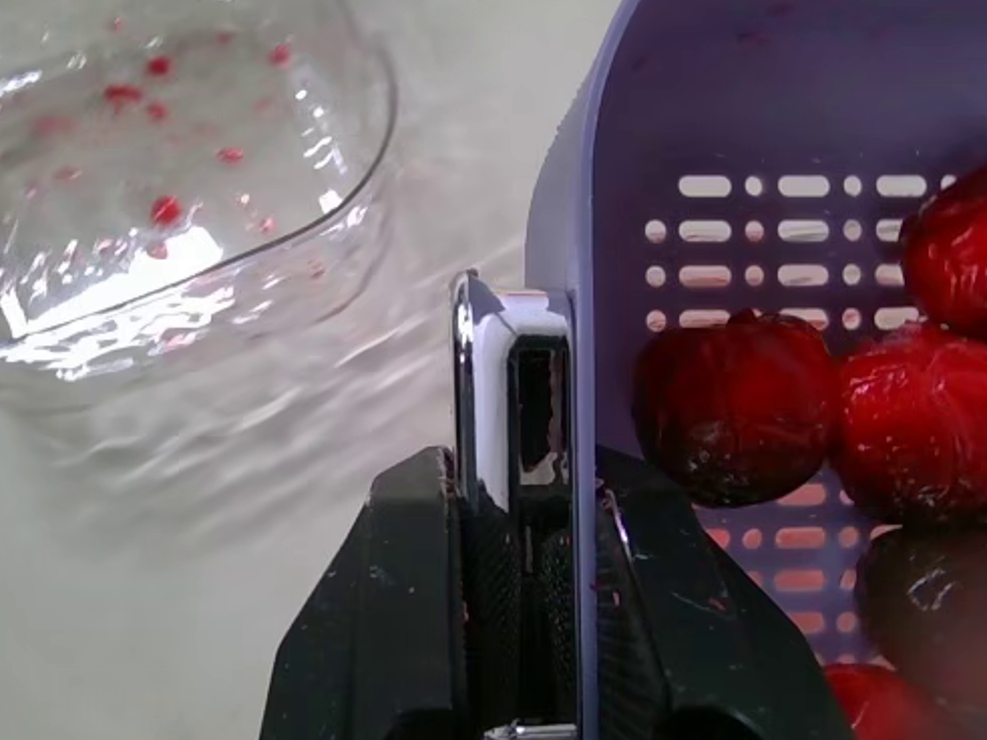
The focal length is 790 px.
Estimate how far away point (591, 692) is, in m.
0.07
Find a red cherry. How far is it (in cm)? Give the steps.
Pixel: (929, 429)
Endpoints: (926, 326), (926, 519)
Apparent size = 519 − 326 = 193 px
Actual size ≈ 2.9 cm
Depth = focal length × actual size ÷ apparent size = 790 × 2.9 ÷ 193 = 11.9 cm
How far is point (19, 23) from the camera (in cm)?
26.0
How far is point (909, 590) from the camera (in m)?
0.12
